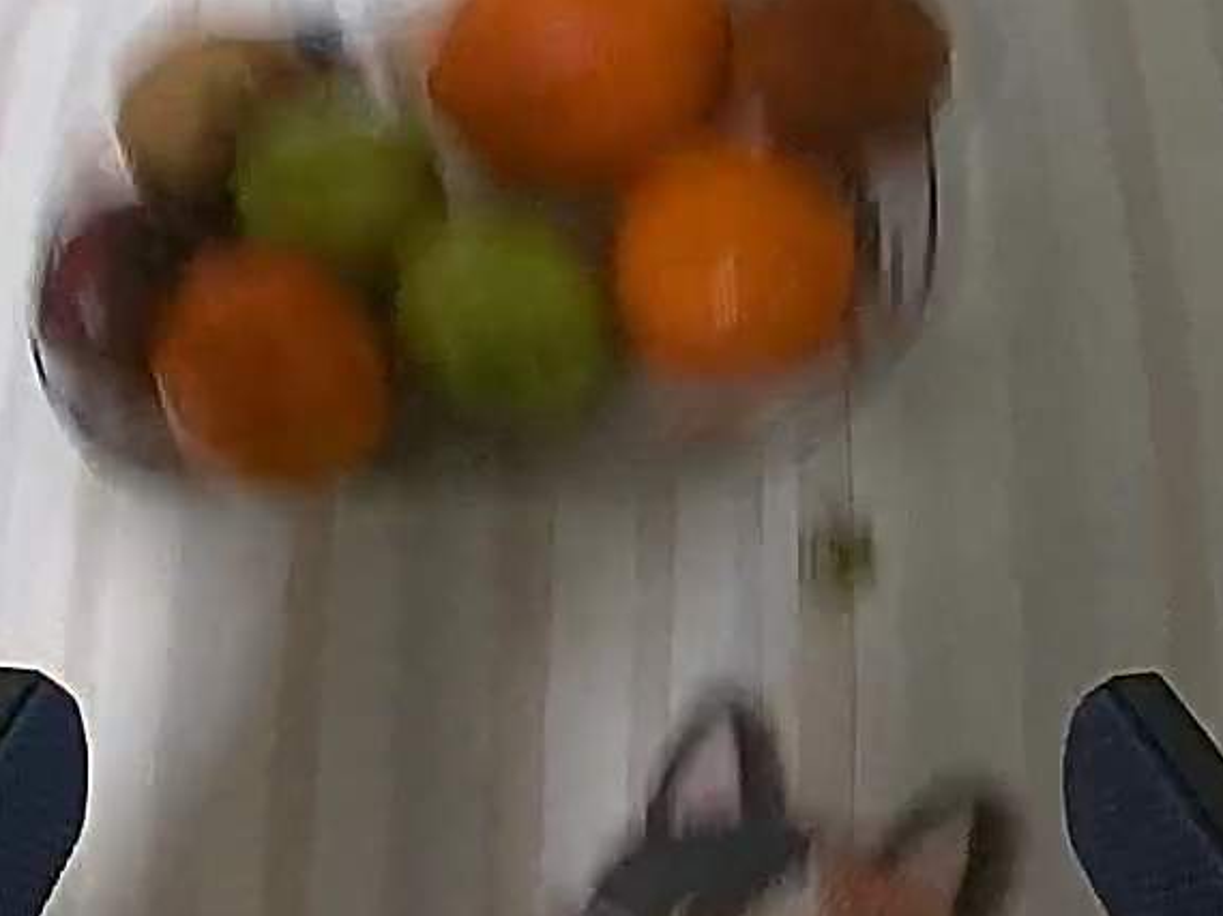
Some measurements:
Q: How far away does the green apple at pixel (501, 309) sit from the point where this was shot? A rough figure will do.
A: Around 13 in.
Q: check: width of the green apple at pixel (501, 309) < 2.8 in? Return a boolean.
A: True
